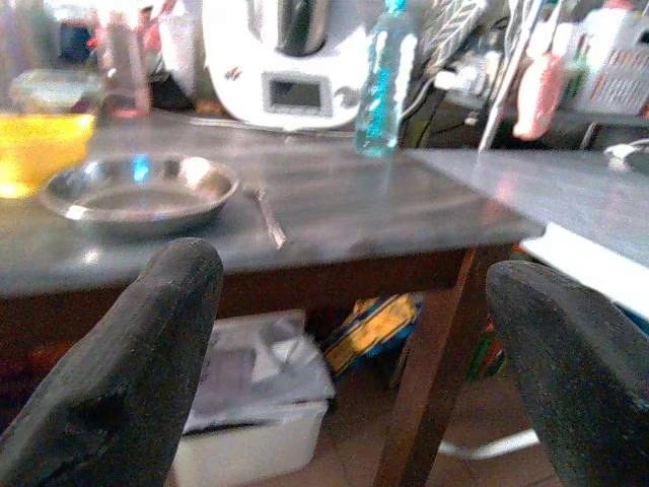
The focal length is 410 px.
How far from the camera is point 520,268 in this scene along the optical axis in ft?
0.306

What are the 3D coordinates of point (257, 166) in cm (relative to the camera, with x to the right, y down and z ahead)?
(-9.5, -9.8, 54.0)

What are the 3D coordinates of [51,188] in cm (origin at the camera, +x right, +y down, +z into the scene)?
(-23.3, -4.4, 34.1)

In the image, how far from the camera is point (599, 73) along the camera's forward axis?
824mm

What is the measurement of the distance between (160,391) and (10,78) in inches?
30.61

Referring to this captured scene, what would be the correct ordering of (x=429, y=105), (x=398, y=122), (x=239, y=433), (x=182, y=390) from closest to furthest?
(x=182, y=390) → (x=398, y=122) → (x=239, y=433) → (x=429, y=105)

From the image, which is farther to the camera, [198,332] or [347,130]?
[347,130]

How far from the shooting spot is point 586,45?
82.5cm

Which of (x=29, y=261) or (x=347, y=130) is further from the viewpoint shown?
(x=347, y=130)

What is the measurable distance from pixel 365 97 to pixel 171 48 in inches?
16.27

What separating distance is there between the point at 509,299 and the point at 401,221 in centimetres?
33.9

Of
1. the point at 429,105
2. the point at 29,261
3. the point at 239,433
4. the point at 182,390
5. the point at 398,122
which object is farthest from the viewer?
the point at 429,105

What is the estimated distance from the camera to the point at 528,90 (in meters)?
0.718

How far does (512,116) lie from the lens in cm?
77.7

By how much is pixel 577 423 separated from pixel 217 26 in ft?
2.584

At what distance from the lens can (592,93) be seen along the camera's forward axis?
84.7 centimetres

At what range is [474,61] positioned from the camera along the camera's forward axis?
869 mm

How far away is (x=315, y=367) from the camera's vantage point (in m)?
0.841

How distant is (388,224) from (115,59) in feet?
1.880

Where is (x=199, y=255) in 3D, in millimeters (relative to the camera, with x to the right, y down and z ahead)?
(-29, 3, 91)

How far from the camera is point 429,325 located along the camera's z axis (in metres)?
0.560

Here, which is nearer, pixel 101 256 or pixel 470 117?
pixel 101 256

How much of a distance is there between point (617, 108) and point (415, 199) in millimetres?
715
